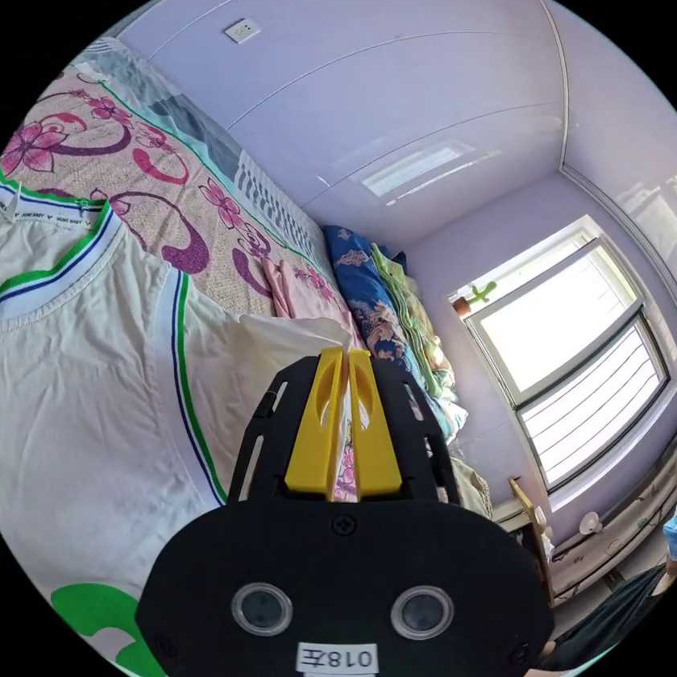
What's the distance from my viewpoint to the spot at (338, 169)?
4.3 ft
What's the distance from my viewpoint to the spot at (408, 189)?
5.1 ft
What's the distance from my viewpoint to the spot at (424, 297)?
6.1 ft
